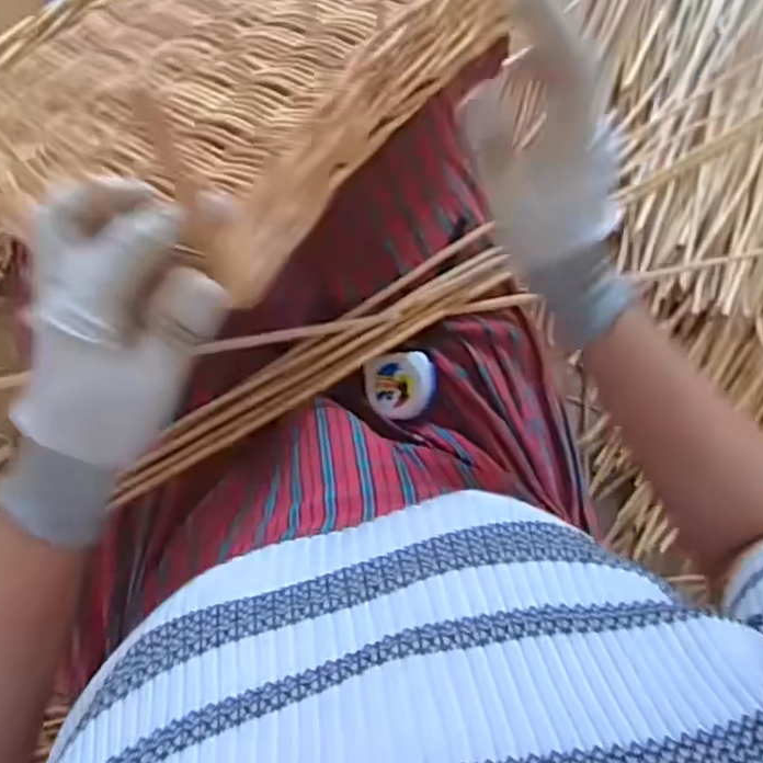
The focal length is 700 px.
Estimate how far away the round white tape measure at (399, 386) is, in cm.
52.9
